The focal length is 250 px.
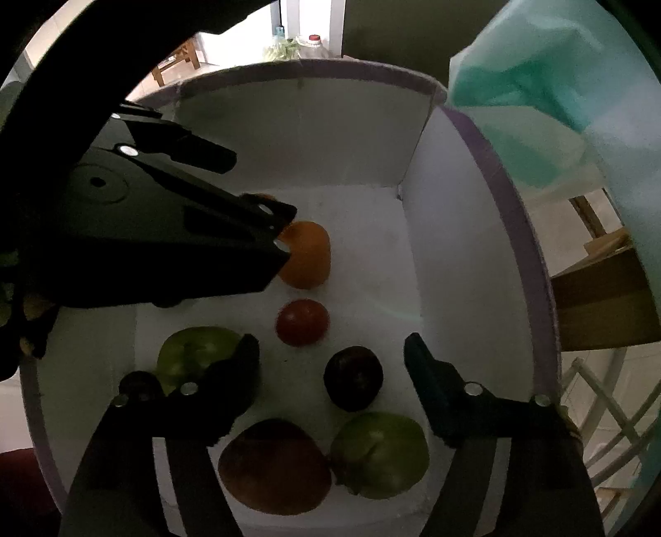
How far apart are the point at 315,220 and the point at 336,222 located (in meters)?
0.016

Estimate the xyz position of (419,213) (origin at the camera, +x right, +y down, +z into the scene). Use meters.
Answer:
(0.068, -0.046, 0.182)

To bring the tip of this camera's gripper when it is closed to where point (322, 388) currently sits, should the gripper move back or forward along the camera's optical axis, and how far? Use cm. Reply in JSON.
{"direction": "forward", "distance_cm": 2.9}

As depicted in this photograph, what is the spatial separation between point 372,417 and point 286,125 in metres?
0.204

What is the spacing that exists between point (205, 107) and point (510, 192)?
0.193 m

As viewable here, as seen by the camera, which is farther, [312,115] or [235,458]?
[312,115]

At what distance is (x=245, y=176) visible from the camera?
0.196m

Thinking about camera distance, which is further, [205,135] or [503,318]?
[205,135]

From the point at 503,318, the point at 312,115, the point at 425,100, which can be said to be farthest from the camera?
the point at 312,115

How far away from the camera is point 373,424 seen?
0.128 metres

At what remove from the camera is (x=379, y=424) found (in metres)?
0.126

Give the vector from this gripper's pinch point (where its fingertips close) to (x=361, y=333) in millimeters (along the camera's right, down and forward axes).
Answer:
(20, 5, 41)

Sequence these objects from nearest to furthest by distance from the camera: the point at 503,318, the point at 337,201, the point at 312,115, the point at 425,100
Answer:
1. the point at 503,318
2. the point at 425,100
3. the point at 312,115
4. the point at 337,201

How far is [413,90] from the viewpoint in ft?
0.417

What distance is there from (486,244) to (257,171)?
0.178 metres

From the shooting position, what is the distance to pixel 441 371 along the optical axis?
87 mm

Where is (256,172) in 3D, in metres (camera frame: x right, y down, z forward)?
(-0.062, -0.085, 0.194)

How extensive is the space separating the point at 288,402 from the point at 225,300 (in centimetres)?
8.6

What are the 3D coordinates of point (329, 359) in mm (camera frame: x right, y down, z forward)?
(-1, 58, 165)

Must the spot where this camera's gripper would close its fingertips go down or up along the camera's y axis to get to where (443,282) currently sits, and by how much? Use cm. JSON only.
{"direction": "up", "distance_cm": 3.1}

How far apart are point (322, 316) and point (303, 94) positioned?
0.147 meters

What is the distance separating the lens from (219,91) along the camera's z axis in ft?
0.413

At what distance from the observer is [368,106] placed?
0.473ft

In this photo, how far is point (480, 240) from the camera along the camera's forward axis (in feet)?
0.391

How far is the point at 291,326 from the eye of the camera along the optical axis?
0.148m

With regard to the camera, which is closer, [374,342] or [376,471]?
[376,471]

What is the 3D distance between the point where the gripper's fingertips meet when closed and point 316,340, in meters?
0.029
